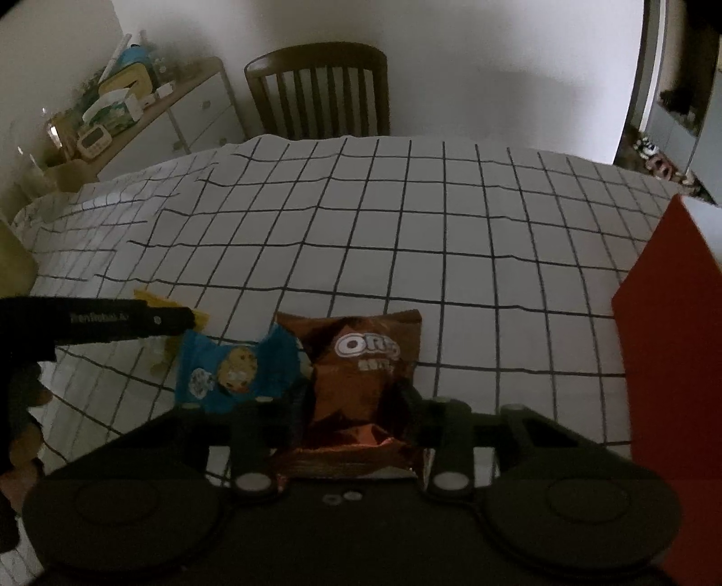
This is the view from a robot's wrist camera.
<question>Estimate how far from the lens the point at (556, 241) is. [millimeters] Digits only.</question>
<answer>241</answer>
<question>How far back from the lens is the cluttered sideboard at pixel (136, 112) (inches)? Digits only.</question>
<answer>22.5</answer>
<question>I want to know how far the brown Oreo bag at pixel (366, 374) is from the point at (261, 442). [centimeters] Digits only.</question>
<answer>6.8</answer>
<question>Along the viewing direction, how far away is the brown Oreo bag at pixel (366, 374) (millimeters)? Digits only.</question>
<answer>134</answer>
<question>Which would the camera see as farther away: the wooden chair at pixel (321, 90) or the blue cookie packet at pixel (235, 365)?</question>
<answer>wooden chair</answer>
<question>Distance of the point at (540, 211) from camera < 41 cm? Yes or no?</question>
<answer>Yes.</answer>
